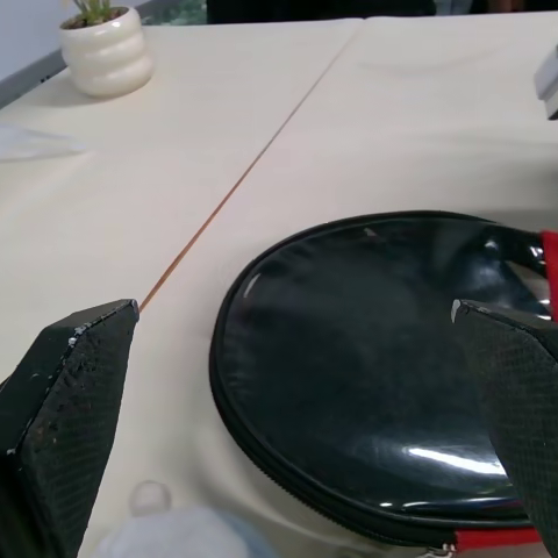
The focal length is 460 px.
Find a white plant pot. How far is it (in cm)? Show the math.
Location: (107, 58)
Opposite edges: (70, 67), (146, 45)
Size in the image = √((146 − 70)² + (67 − 45)²) = 79 px
Actual size ≈ 8.7 cm
Distance from the camera = focal length × actual size ÷ size in the image = 460 × 8.7 ÷ 79 = 50.7 cm
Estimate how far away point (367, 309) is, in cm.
22.1
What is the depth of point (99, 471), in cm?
7.8
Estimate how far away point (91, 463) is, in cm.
7.4
